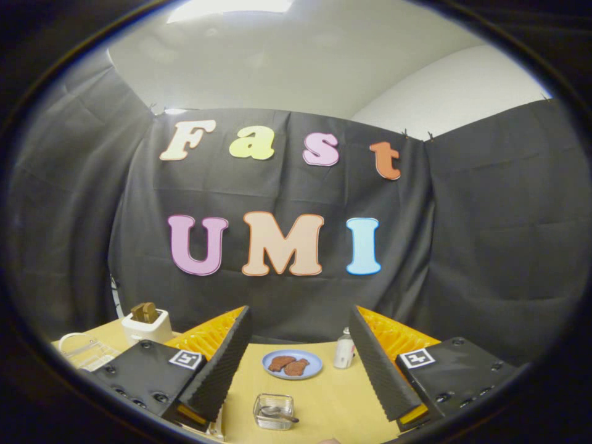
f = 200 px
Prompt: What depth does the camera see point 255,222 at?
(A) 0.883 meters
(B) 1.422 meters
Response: (A) 0.883 meters

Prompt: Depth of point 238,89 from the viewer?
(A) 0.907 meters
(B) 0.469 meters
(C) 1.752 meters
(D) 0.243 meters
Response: (C) 1.752 meters

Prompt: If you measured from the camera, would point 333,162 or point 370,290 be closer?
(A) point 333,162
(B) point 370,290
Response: (B) point 370,290

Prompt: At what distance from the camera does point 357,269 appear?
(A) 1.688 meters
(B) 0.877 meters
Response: (B) 0.877 meters

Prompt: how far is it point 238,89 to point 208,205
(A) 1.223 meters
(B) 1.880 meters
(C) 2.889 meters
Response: (B) 1.880 meters

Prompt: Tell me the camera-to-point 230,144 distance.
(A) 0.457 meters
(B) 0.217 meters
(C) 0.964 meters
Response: (C) 0.964 meters

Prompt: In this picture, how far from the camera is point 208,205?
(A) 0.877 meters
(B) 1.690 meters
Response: (A) 0.877 meters

